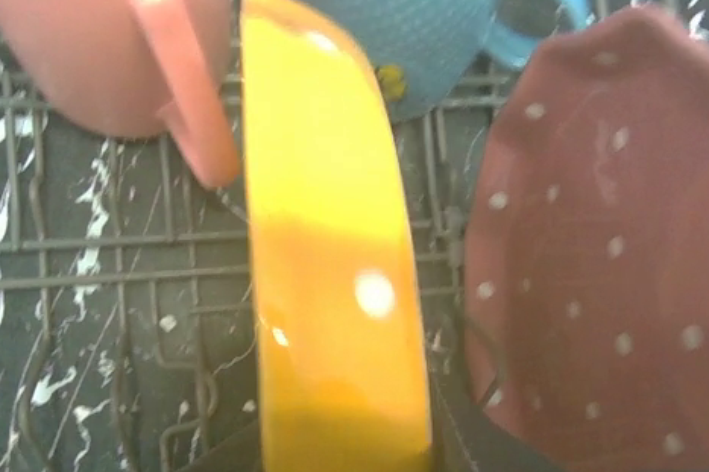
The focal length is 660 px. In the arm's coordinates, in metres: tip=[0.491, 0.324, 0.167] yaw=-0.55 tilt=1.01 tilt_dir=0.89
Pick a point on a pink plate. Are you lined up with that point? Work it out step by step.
Pink plate: pixel (685, 307)
Going straight down, the gripper lands at: (372, 387)
Offset right in the picture ~ 0.080 m
Offset up in the picture ~ 0.019 m
Picture right, in the arm's axes = (cos(yaw), sin(yaw)) = (cos(-0.55), sin(-0.55)) = (0.853, -0.523)
Picture up, in the arm's axes = (-sin(yaw), cos(yaw)) = (0.523, 0.853)
Move = offset right * picture right + offset up * picture up = 0.080 * (0.853, -0.523) + 0.019 * (0.523, 0.853) = (0.078, -0.026) m
Target = tip + move = (0.491, 0.324) + (0.078, -0.026) = (0.569, 0.298) m
Length of the move = sqrt(0.078**2 + (-0.026)**2) = 0.082 m
Lined up (within 0.02 m)? 0.082 >= 0.02, so no
